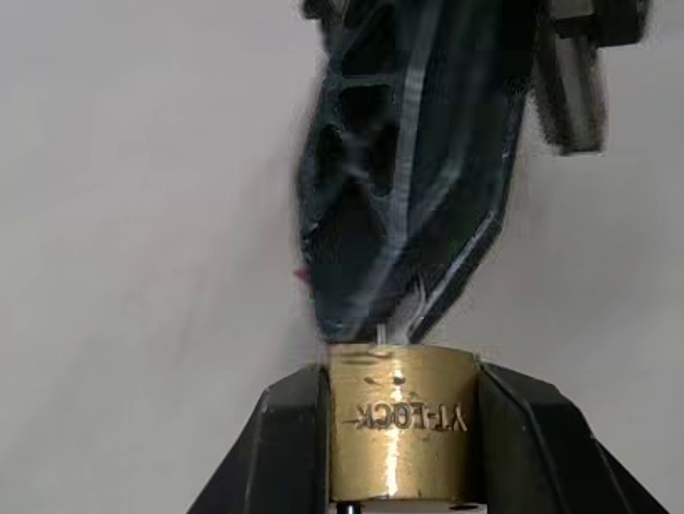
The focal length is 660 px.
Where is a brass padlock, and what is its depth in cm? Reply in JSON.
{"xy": [399, 429], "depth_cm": 8.8}
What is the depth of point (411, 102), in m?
0.087
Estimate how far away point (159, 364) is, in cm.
19.0
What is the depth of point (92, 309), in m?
0.201
